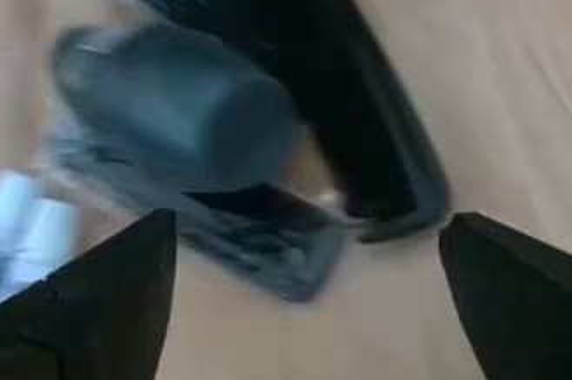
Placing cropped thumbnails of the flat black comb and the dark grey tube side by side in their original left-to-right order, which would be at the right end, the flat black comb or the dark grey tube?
the flat black comb
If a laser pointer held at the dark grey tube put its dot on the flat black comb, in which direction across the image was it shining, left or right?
right
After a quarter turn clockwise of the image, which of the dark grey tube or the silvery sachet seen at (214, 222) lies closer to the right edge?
the dark grey tube
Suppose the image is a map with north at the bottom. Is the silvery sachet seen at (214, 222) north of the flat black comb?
yes
